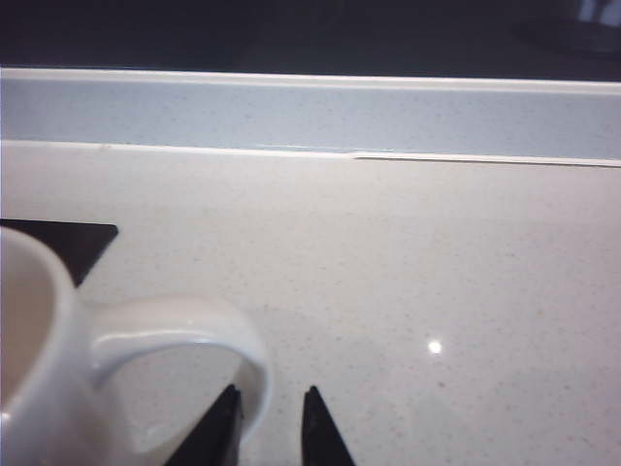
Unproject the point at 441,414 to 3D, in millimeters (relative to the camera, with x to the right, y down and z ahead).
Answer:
(45, 65, 159)

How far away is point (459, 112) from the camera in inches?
11.67

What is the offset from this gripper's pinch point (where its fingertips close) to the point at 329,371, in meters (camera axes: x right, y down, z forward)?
(0.014, 0.018, 0.079)

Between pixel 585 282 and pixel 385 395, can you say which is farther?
pixel 585 282

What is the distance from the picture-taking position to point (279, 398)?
16.4cm

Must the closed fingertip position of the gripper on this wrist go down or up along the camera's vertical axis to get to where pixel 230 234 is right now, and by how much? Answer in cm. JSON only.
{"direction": "up", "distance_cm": 3.6}

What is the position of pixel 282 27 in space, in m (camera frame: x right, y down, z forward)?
(-0.022, -0.135, 0.294)

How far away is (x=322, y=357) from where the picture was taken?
0.590 feet

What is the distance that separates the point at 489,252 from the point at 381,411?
114 mm

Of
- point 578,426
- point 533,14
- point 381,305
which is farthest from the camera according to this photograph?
point 533,14

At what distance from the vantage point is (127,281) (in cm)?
21.9

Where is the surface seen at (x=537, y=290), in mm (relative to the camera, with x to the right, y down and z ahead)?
(104, 28, 209)

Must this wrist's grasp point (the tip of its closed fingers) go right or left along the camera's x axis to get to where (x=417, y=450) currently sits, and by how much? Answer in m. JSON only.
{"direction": "right", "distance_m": 0.043}

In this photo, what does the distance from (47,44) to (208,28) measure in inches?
4.77

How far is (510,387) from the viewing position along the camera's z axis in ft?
0.547

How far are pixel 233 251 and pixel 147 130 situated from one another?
0.480 feet

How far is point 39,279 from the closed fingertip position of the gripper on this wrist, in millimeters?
58

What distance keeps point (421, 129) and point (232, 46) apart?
142 millimetres

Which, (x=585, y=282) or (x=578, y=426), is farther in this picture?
(x=585, y=282)

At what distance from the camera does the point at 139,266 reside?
8.97 inches

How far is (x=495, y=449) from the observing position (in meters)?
0.148

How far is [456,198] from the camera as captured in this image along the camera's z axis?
27.9 cm

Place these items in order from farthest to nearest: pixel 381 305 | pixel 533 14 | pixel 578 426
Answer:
pixel 533 14, pixel 381 305, pixel 578 426

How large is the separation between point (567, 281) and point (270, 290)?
14.4 centimetres

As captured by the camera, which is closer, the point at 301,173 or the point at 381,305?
the point at 381,305

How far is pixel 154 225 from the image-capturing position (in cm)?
25.8
